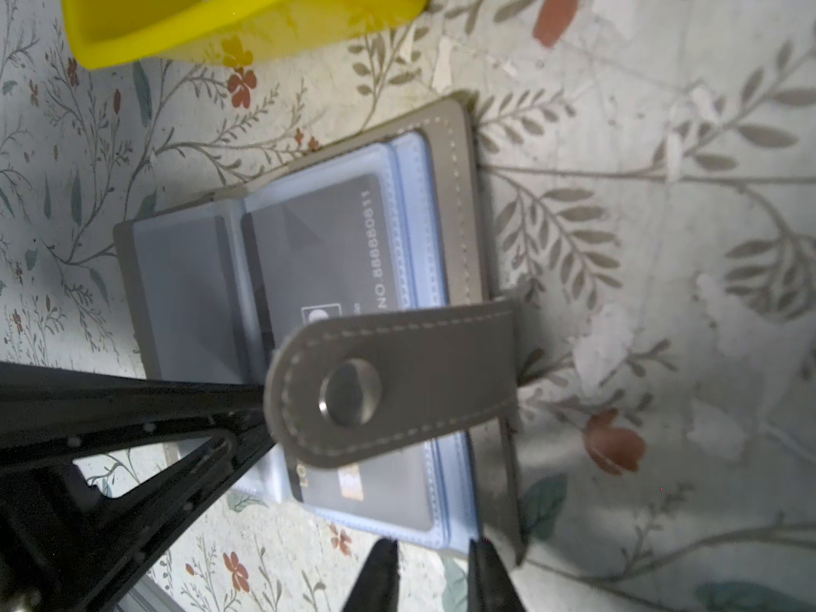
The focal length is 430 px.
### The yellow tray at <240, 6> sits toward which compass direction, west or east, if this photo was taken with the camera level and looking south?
east

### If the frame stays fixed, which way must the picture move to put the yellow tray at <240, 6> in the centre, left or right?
right

